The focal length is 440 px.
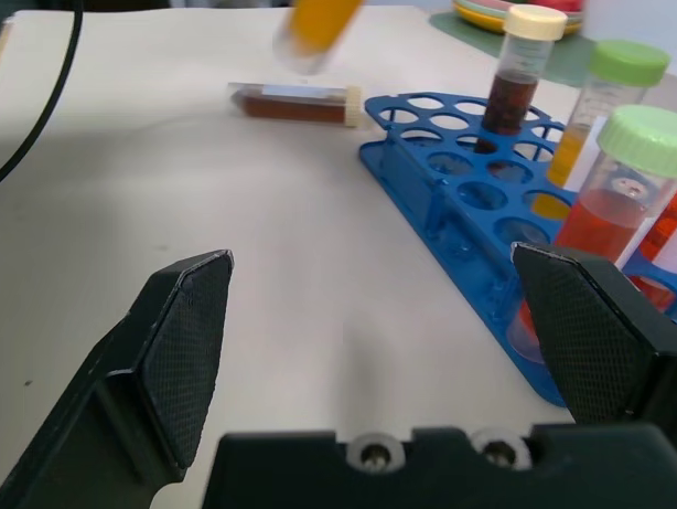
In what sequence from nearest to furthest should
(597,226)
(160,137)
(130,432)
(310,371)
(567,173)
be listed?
1. (130,432)
2. (597,226)
3. (310,371)
4. (567,173)
5. (160,137)

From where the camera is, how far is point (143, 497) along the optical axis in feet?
0.216

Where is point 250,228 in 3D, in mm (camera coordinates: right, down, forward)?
(-53, -16, 263)

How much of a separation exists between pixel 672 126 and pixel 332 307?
153mm

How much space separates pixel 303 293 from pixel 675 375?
6.99 inches

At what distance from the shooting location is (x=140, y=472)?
6.5 centimetres

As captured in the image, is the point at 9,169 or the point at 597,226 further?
the point at 9,169

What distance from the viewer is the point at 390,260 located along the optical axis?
251 mm

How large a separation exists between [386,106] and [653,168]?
8.01 inches

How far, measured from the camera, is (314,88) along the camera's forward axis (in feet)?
1.226

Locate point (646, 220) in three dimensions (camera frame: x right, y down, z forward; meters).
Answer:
(0.111, -0.012, 0.156)

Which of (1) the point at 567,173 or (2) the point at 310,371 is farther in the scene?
(1) the point at 567,173

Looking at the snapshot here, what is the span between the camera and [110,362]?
0.200 ft

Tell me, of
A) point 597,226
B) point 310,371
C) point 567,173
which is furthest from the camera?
point 567,173

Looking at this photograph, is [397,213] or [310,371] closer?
[310,371]

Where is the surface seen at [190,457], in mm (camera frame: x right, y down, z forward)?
(-25, 34, 72)

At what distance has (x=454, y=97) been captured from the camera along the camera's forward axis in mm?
338

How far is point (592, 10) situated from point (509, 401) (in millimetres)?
654

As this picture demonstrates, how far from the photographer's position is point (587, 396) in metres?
0.073

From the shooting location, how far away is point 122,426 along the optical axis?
6.1cm

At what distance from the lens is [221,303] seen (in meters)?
0.095

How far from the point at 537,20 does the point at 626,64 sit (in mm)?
69

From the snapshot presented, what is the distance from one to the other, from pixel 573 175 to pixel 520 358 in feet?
0.364
